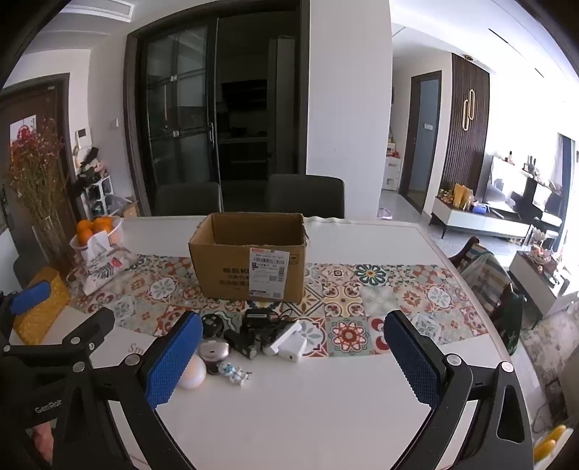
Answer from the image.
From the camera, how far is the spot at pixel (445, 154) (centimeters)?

The camera is 206.0 cm from the spot at pixel (445, 154).

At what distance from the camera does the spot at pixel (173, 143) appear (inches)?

61.8 in or so.

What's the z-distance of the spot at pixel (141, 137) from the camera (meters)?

About 1.481 m from the camera.

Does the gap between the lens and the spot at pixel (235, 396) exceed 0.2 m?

yes

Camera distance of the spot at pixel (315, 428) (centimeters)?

Its depth is about 26.3 cm.

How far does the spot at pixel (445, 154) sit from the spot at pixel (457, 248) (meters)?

~1.142 m

